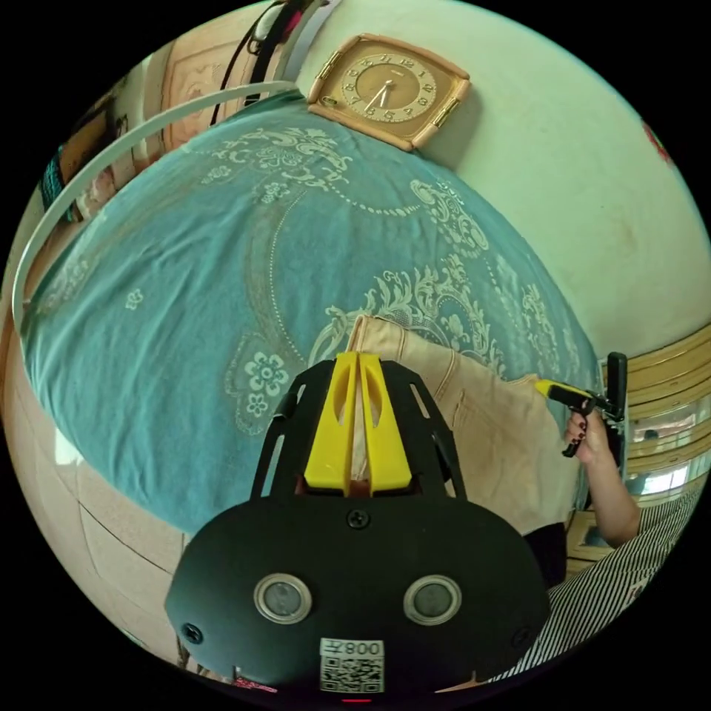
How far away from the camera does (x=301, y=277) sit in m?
0.32

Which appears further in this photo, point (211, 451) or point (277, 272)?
point (277, 272)

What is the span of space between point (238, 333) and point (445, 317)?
1.331 feet

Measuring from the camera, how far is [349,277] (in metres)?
0.36

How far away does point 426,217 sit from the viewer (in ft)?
1.62

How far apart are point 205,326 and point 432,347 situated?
0.36 m

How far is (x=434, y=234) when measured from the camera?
1.600 ft

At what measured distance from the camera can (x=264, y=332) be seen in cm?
28.5

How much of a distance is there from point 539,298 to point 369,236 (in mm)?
872

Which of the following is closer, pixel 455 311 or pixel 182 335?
pixel 182 335

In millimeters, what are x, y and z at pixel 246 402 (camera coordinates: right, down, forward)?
(-157, 54, 255)

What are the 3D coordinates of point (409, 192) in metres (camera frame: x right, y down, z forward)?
(0.151, -0.522, 0.499)

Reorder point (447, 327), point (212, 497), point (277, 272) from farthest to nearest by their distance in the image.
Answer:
point (447, 327) → point (277, 272) → point (212, 497)

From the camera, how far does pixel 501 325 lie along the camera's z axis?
1.726 ft

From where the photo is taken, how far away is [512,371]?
1.664ft

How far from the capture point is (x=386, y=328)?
1.021 ft

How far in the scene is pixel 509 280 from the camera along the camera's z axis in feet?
2.02

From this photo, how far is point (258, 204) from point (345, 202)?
197 millimetres

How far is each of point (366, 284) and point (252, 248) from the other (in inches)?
8.56

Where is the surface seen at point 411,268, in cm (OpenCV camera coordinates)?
(11.2, -20.9, 42.3)

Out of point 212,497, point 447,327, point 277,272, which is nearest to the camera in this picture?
point 212,497

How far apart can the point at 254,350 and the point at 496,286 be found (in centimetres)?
70.3

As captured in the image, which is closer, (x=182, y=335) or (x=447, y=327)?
(x=182, y=335)
